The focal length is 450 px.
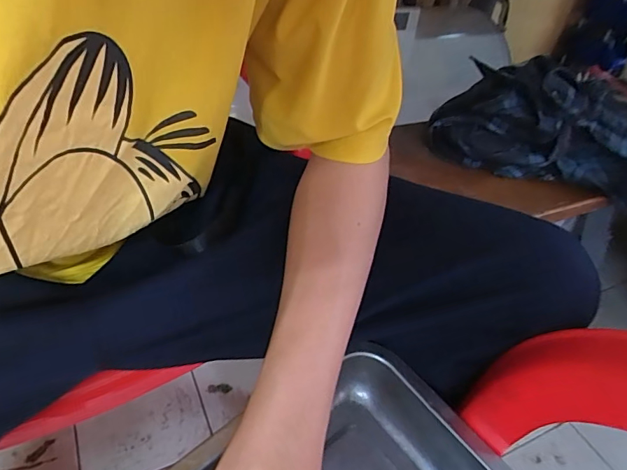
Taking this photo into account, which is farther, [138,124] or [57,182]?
[138,124]

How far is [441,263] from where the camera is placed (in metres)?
0.390

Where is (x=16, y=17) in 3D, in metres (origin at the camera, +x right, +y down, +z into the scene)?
(-0.108, -0.079, 0.162)

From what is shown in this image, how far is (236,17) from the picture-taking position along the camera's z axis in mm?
243

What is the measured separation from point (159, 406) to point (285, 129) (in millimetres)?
637

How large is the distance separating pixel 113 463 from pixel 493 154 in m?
0.741

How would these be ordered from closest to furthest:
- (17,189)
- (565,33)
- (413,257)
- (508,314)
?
(17,189) → (508,314) → (413,257) → (565,33)

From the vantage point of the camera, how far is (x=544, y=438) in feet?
2.794

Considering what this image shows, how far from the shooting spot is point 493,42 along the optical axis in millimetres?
1148

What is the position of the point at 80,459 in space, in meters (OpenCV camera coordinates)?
(-0.364, 0.351, 0.698)

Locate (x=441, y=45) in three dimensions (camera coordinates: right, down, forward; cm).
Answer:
(35.6, -53.0, 127.9)

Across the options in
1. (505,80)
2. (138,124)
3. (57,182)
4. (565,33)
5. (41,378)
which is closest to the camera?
(57,182)

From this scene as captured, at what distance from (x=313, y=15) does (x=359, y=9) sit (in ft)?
0.092

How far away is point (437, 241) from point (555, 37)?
1607 mm

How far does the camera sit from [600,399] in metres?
0.252

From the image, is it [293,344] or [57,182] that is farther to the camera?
[293,344]

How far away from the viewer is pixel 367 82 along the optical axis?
11.24 inches

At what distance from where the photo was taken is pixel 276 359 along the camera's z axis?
26.3 cm

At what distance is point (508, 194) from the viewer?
65.3 centimetres

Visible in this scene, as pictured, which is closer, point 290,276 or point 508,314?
point 290,276

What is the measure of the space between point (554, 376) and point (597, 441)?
2.269 feet

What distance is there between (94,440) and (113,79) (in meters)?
0.697

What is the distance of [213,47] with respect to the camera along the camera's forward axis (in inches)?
9.74
